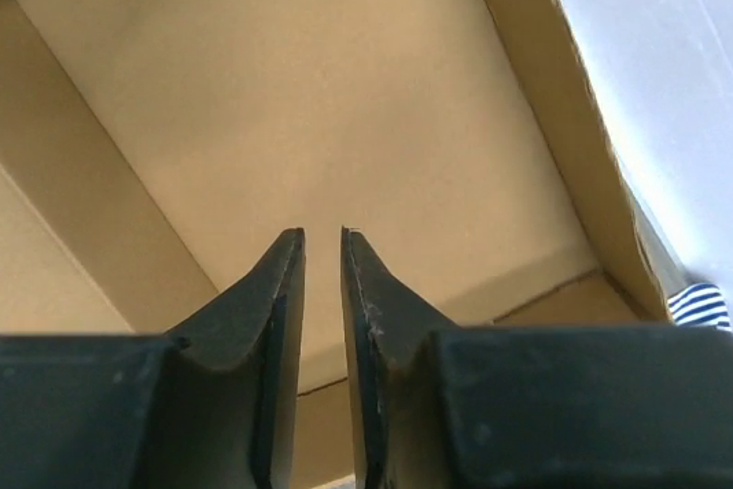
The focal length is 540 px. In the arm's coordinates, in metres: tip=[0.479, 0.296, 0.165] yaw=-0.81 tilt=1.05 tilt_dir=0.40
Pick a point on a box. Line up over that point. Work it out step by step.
Box: pixel (246, 52)
Going straight down, the gripper lands at: (174, 225)
Offset right in the image ≈ 0.017 m
Offset up in the image ≈ 0.077 m
Image right, in the arm's axes = (cos(yaw), sin(yaw)) = (cos(-0.81), sin(-0.81)) = (0.689, -0.724)
Image up, in the arm's axes = (-sin(yaw), cos(yaw)) = (0.724, 0.689)
Move = offset right · image right + offset up · image up = 0.017 · (0.689, -0.724) + 0.077 · (0.724, 0.689) = (0.067, 0.041) m
New position = tip + move = (0.479, 0.296) + (0.067, 0.041) = (0.546, 0.337) m
Distance to move = √(0.067² + 0.041²) = 0.079 m
Already lined up (within 0.02 m)? 0.079 ≥ 0.02, so no
